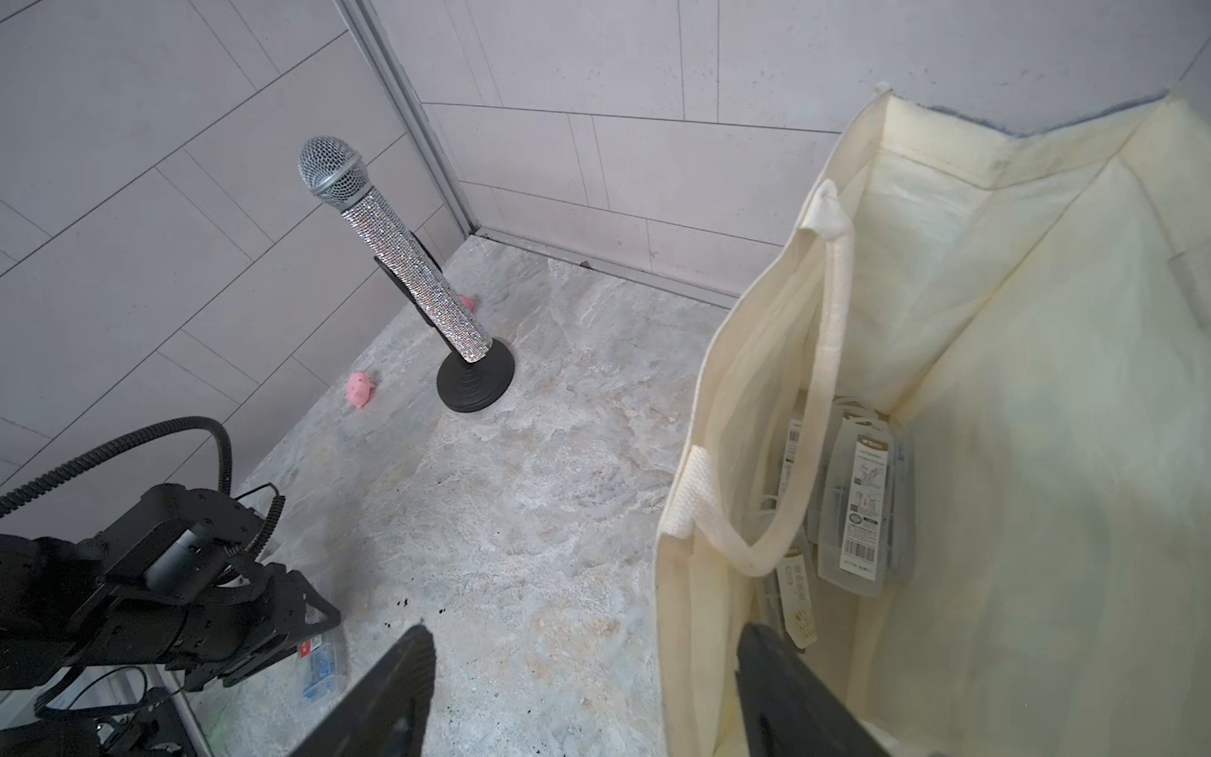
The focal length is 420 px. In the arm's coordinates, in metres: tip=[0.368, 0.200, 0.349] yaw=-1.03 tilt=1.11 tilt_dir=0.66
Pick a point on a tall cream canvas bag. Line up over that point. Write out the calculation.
Tall cream canvas bag: at (986, 285)
Where the gripper would land: (684, 709)
Offset right in the picture ≈ 0.226 m
Offset up in the picture ≈ 0.199 m
Picture right, in the arm's axes = (cos(yaw), sin(yaw)) = (cos(-1.03), sin(-1.03)) = (0.515, -0.857)
Picture up, in the arm's axes = (-sin(yaw), cos(yaw)) = (0.857, 0.515)
Move = offset right * picture right + offset up * picture up = 0.226 * (0.515, -0.857) + 0.199 * (0.857, 0.515) = (0.287, -0.091) m
Goal = tip + move = (0.368, 0.200) + (0.287, -0.091) = (0.655, 0.109) m
Length of the move = sqrt(0.287^2 + (-0.091)^2) = 0.301 m
Lined up before moving (within 0.02 m)? 0.301 >= 0.02, so no
